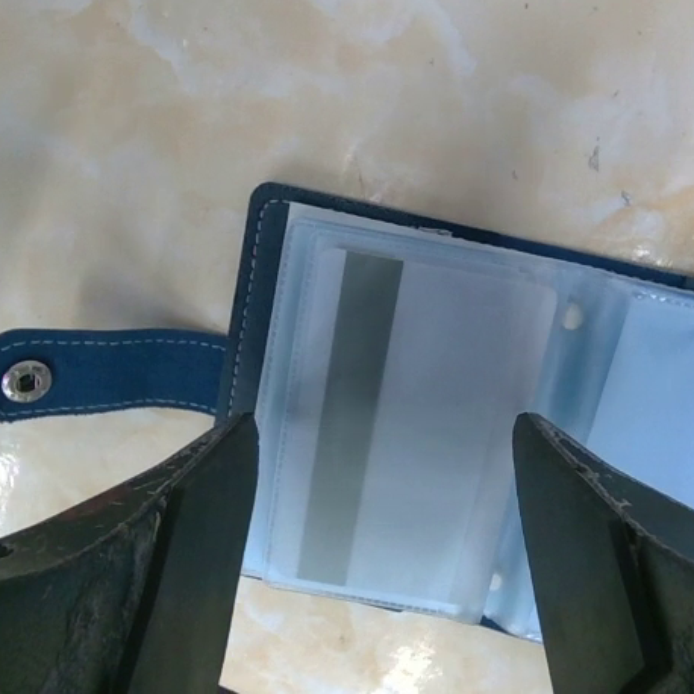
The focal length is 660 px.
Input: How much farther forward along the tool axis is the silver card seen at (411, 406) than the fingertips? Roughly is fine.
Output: 8 millimetres
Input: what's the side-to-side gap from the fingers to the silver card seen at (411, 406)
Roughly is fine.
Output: right by 6 millimetres
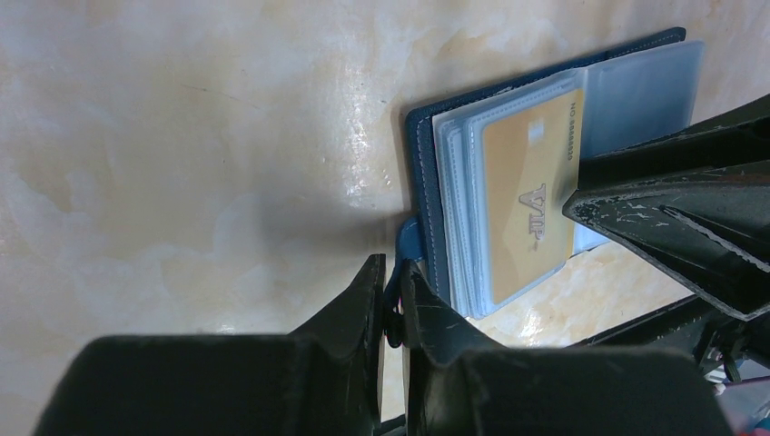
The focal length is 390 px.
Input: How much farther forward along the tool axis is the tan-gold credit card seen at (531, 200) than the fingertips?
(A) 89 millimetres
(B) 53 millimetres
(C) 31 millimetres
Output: (C)
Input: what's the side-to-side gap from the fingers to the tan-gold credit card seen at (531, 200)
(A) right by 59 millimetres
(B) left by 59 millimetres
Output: (A)
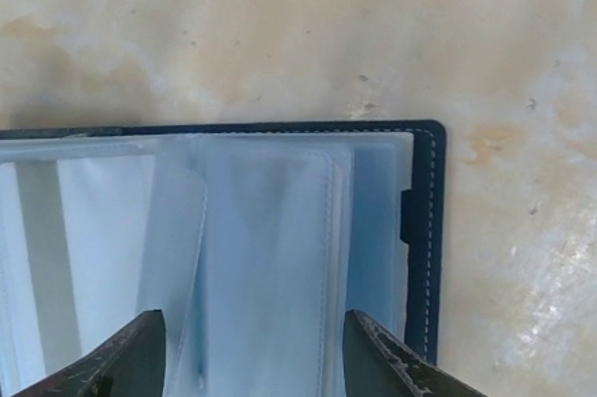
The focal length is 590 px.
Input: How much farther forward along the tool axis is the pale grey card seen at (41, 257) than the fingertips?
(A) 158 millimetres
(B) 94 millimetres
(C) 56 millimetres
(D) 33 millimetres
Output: (D)
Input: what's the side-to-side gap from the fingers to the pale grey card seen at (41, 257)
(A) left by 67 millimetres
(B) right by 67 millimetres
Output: (A)
